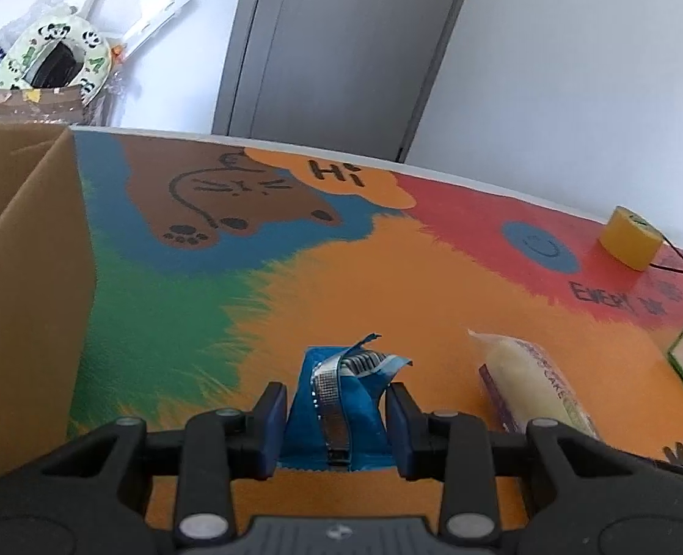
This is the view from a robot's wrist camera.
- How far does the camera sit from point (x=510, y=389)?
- 206 mm
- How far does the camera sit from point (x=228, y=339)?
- 226 mm
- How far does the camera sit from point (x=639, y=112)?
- 858 mm
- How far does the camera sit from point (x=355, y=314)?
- 271 mm
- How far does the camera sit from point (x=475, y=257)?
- 373 mm
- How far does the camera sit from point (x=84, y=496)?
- 60 mm
